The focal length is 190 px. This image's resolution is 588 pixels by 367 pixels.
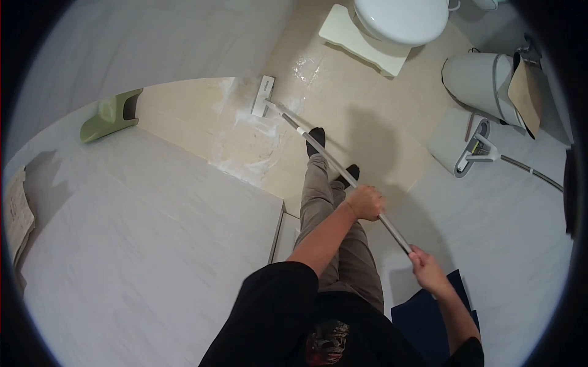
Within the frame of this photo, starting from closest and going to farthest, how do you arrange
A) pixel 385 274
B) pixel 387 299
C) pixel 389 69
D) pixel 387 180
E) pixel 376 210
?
pixel 376 210, pixel 389 69, pixel 387 299, pixel 385 274, pixel 387 180

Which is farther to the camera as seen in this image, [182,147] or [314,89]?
[182,147]

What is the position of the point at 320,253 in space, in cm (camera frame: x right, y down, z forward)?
(5.9, 12.2, 36.0)

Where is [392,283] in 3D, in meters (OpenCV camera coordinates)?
(0.555, 0.498, 0.831)

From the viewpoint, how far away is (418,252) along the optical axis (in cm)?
37.2

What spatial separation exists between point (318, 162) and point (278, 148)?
10.21 inches

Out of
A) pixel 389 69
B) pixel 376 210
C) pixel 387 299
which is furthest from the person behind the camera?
pixel 387 299

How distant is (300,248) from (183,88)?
1.20 m

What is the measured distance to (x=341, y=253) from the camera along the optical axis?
62.6 cm

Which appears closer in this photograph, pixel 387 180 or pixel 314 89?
pixel 314 89

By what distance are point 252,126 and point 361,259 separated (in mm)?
852

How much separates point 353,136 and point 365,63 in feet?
1.38

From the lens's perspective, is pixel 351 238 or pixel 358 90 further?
pixel 358 90

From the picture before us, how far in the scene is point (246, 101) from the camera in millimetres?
919

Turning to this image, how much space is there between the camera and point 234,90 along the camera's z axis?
90.3cm

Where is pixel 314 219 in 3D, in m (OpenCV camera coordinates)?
(0.080, 0.091, 0.632)

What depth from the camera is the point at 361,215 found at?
48.8 centimetres

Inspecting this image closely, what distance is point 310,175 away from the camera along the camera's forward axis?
88.3 centimetres

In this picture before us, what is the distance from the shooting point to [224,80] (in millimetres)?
871

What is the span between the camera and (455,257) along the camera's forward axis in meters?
0.56

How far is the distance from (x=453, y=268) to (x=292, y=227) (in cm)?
96.9

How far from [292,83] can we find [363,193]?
71.0 centimetres

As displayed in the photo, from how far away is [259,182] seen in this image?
120.7 cm
